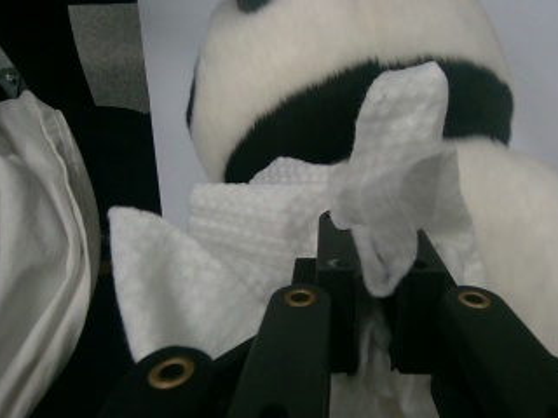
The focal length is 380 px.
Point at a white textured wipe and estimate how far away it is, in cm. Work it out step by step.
Position in the image: (394, 188)
Endpoints: (330, 197), (458, 173)
Size in the image = √((458 - 330)² + (197 - 173)²) = 130 px
Actual size ≈ 3.3 cm
Distance = focal length · actual size / size in the image = 380 · 3.3 / 130 = 9.6 cm
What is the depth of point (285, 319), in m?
0.065
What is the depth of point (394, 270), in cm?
7.9
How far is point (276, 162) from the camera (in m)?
0.126
